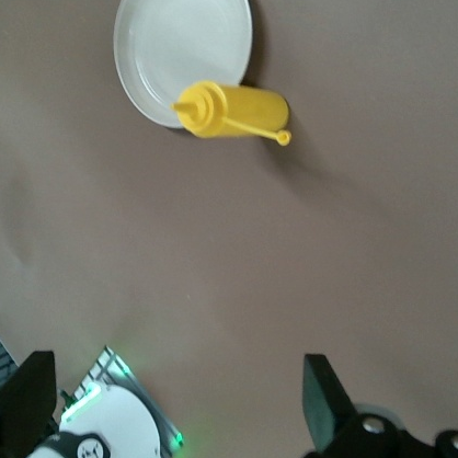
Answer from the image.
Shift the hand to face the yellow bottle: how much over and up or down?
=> 1.4 cm right and 11.9 cm up to line up with the yellow bottle.
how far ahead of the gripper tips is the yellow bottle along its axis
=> I'd say 19.5 cm.
